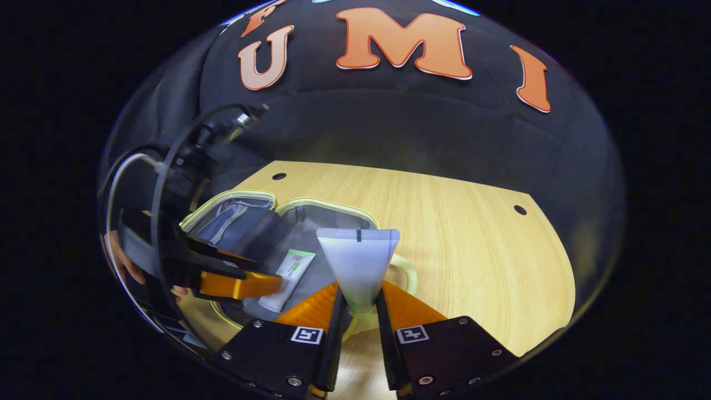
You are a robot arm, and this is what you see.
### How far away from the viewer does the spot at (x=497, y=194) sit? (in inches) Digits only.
19.3

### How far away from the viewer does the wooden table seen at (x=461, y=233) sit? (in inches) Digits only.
14.3

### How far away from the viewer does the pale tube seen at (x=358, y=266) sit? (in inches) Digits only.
3.7

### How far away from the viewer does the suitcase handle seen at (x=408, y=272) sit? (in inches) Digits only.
9.0

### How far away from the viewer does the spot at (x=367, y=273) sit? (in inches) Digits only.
3.8

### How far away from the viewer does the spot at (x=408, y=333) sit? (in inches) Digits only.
2.3

